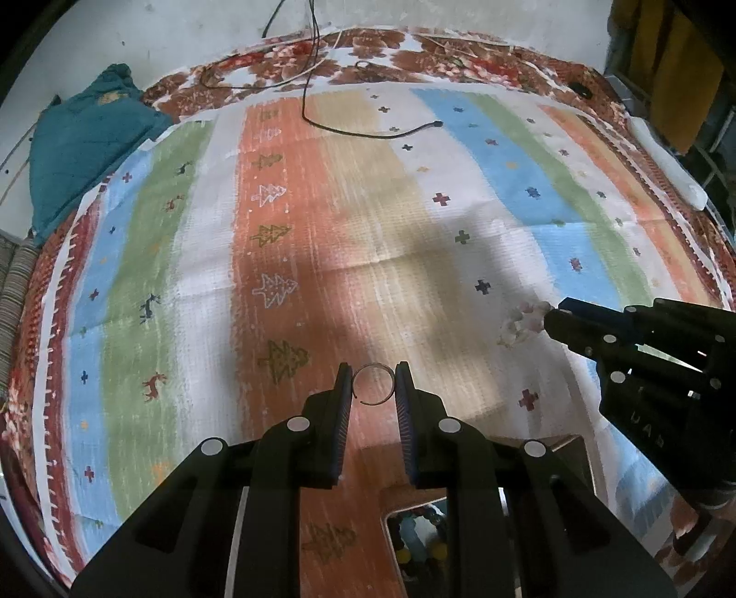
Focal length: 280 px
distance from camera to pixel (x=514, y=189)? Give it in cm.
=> 31.8
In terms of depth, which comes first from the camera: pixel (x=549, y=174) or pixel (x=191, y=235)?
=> pixel (x=191, y=235)
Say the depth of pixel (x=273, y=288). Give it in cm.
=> 24.5
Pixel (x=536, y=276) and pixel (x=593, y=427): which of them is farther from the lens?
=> pixel (x=536, y=276)
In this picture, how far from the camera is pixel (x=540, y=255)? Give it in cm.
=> 27.1
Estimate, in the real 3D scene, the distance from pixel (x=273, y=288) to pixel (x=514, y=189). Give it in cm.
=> 31.8
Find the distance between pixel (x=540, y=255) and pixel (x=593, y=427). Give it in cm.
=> 19.1
